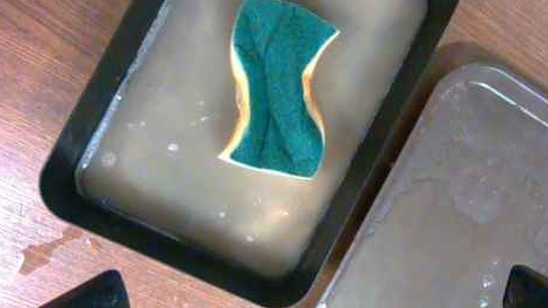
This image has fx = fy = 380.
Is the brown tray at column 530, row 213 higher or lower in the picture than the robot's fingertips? Higher
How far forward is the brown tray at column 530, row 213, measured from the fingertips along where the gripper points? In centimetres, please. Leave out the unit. 21
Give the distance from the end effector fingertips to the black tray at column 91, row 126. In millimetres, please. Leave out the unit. 227
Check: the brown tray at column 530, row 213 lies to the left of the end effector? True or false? False
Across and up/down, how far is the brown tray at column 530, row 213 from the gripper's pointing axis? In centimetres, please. 19 right; 12 down
